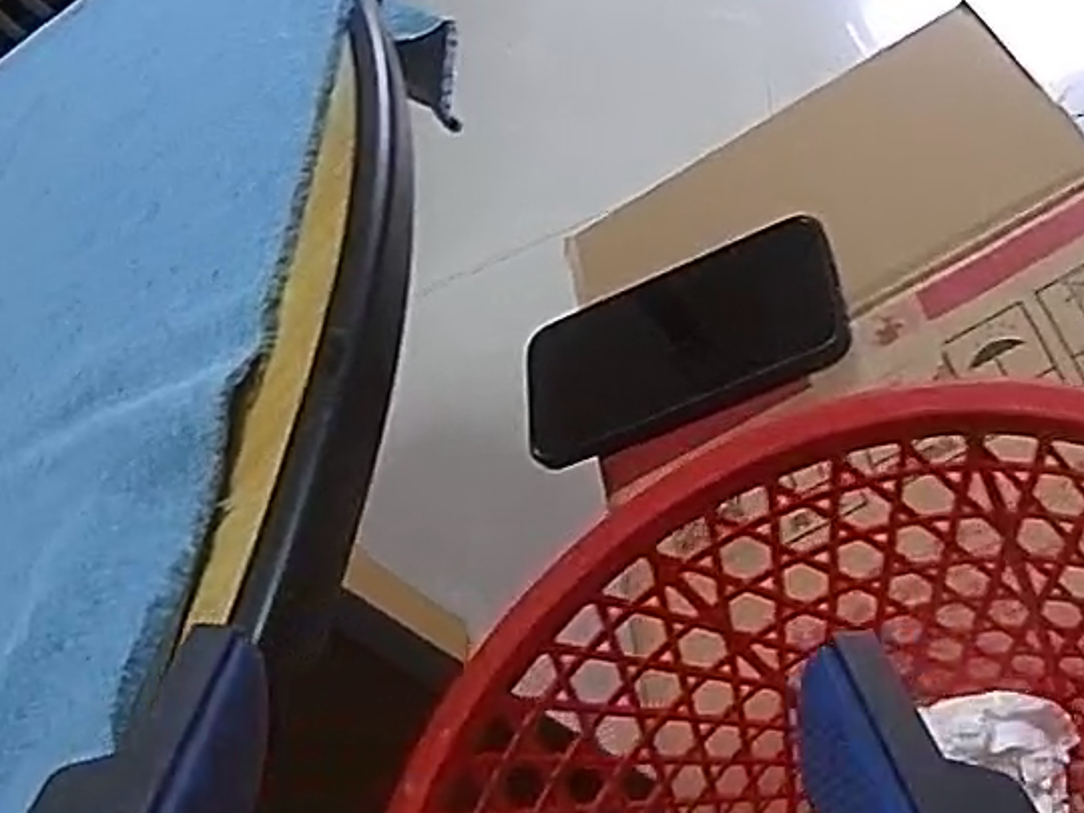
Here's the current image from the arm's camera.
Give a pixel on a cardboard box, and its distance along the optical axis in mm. (1016, 195), 456 millimetres
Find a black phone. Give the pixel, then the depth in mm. (685, 332), 509 millimetres
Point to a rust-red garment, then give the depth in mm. I can't answer that: there isn't a rust-red garment in the photo.
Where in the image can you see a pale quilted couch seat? I can't tell, because I don't see any pale quilted couch seat.
